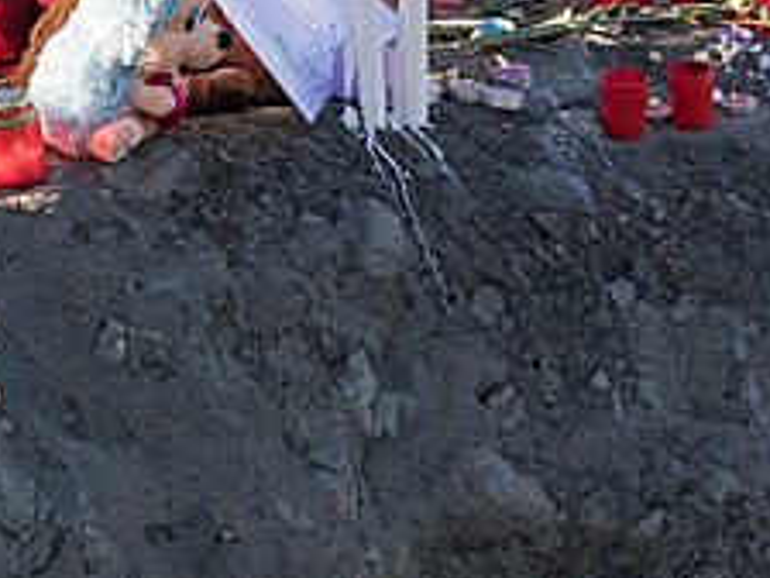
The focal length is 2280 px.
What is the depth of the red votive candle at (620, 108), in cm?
400.8
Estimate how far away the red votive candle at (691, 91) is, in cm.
406.2
